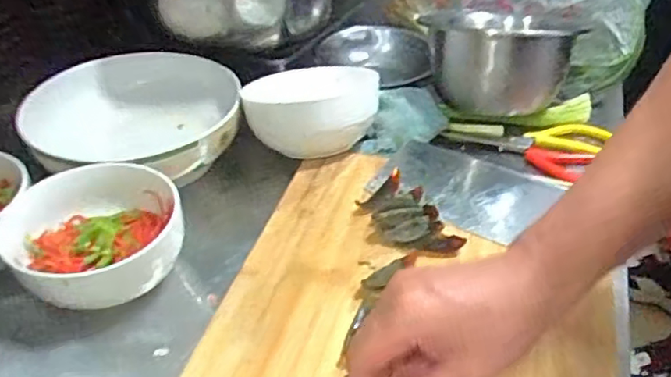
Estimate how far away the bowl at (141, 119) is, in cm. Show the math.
Edge pixels: (20, 103), (238, 127)
True size ≈ 24.8 cm
Size in pixels = √((238 - 20)² + (127 - 103)²) = 219 px
Focal length ≈ 600 px
Depth = focal length · true size / size in pixels = 600 · 24.8 / 219 = 67.9 cm
